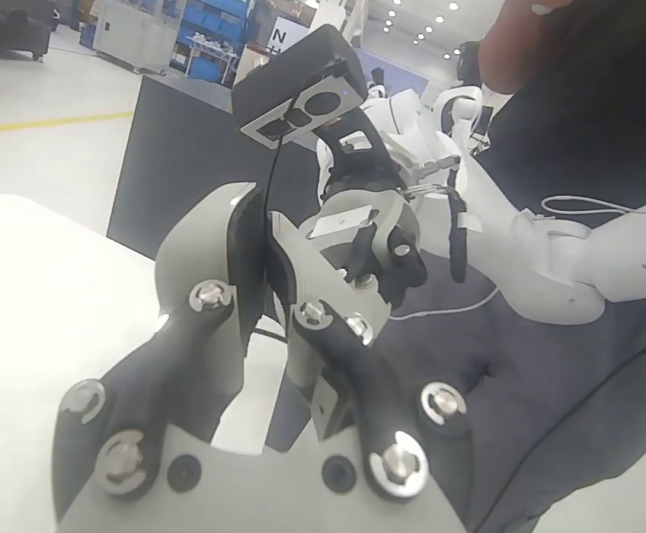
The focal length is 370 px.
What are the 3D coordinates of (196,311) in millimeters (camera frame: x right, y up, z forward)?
(-30, -11, 84)

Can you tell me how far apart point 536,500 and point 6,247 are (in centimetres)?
84.7

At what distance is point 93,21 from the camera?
4254 mm

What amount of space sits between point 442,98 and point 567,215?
1.89 meters

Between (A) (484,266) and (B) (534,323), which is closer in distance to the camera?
(A) (484,266)

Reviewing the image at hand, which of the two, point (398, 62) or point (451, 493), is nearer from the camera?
point (451, 493)

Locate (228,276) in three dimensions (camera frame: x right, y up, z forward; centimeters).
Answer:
(-2.6, -0.3, 10.0)

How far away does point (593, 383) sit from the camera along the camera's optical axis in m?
0.49

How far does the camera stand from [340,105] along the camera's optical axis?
0.18 m

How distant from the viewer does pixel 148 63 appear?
179.52 inches

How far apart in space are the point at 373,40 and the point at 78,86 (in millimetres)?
5222

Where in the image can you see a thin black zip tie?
[267,196]

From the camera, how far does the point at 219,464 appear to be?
0.210ft

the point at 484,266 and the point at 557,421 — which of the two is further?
the point at 557,421

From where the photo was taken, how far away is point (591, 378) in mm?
485

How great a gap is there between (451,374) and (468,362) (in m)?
0.04

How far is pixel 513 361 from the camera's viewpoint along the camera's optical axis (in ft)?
1.85

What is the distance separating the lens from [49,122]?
2.29 meters
